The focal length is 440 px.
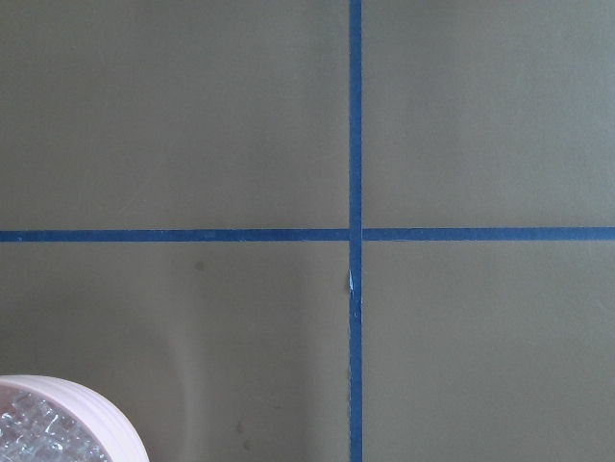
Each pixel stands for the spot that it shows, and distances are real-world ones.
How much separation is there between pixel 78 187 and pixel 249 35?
196 mm

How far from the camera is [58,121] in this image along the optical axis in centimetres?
38.8

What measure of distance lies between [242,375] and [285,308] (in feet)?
0.21

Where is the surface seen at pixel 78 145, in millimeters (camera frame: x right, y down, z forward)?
(-200, -73, 385)

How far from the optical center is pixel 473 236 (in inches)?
13.89

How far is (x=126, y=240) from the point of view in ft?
1.24

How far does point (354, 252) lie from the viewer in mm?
360

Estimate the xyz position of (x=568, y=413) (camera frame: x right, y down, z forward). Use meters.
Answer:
(0.200, 0.141, 0.340)

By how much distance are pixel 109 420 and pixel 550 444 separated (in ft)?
1.06

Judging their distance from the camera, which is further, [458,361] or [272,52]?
[272,52]

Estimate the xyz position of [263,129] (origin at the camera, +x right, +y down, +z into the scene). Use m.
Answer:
(-0.038, -0.084, 0.371)

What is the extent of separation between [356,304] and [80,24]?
342 millimetres

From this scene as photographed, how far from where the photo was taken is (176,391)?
36.6 centimetres

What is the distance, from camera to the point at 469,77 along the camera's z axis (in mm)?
359

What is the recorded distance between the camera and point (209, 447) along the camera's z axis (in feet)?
1.19

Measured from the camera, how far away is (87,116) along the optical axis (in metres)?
0.39

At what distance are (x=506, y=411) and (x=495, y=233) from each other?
0.14m

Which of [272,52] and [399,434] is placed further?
[272,52]

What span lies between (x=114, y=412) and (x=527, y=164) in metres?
0.36

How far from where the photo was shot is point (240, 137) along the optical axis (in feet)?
1.22

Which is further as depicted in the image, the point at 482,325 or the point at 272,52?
the point at 272,52
